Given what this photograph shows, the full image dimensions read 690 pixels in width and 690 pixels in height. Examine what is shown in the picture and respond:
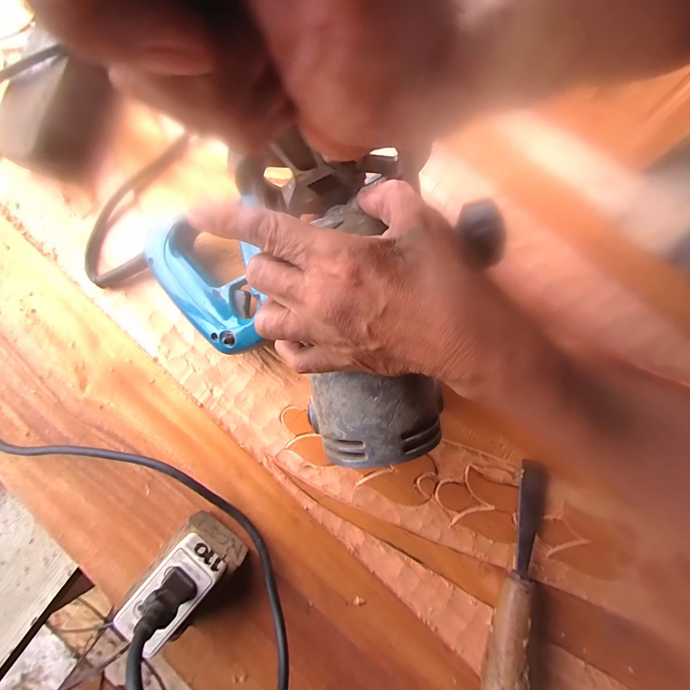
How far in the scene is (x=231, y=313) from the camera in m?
0.29

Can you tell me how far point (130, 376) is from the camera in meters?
0.33

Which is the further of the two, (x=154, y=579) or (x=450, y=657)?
(x=450, y=657)

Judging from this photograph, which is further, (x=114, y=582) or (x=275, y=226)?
(x=114, y=582)

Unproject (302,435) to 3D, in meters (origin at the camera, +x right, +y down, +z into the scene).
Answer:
(-0.042, 0.087, 0.321)

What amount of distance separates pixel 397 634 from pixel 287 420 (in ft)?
0.70

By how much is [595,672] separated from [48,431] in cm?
54.6

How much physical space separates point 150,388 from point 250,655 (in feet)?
0.85

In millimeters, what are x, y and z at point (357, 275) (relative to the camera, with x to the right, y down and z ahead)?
(6, -34, 163)

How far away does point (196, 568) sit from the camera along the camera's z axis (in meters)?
0.26

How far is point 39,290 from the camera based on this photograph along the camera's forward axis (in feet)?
1.12

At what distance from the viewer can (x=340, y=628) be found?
301 millimetres

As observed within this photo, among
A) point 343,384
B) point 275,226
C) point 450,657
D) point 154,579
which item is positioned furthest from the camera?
point 450,657

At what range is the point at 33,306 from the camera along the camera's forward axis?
34.1 centimetres

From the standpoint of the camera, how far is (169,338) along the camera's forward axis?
33.6 centimetres

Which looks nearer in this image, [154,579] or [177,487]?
[154,579]

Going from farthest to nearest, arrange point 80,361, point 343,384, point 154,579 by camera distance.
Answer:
point 80,361 > point 154,579 > point 343,384

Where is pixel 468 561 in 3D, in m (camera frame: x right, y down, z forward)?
(0.112, 0.196, 0.303)

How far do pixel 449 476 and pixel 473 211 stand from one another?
0.23 meters

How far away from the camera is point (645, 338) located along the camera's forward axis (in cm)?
31.3

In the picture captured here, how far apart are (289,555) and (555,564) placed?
242 mm

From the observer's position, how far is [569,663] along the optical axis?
0.950 ft

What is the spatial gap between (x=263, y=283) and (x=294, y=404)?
16.4 cm
